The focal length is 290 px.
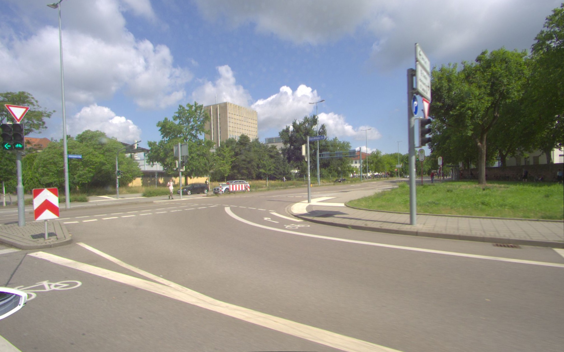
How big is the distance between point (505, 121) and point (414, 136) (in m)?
44.1

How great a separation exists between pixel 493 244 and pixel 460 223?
2.17 meters

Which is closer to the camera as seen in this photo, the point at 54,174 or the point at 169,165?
the point at 54,174

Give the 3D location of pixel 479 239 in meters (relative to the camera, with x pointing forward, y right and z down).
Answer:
(7.20, 4.93, 1.39)

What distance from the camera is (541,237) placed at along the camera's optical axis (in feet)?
22.8

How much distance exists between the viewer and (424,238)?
7.64 m

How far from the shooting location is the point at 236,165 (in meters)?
65.8

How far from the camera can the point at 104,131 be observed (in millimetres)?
39951

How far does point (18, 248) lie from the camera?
22.1 feet

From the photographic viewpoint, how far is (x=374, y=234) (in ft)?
26.8

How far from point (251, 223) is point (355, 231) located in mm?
3674

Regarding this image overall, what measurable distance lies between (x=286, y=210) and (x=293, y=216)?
162cm

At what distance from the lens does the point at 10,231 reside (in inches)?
325

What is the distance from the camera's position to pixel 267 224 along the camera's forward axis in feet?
33.3

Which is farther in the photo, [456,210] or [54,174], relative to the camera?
[54,174]

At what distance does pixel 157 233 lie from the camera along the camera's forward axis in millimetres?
8603

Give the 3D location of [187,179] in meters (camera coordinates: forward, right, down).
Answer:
(53.91, -17.79, -0.41)

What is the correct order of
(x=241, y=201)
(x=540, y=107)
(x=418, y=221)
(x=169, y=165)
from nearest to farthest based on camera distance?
1. (x=418, y=221)
2. (x=241, y=201)
3. (x=540, y=107)
4. (x=169, y=165)

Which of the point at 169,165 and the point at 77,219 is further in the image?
the point at 169,165

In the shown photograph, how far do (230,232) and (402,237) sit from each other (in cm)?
488

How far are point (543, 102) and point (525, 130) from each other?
3380 millimetres

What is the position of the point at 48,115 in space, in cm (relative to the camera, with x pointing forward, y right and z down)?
(5202, -4209, -1147)

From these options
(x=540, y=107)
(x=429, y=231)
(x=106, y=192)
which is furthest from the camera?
(x=106, y=192)
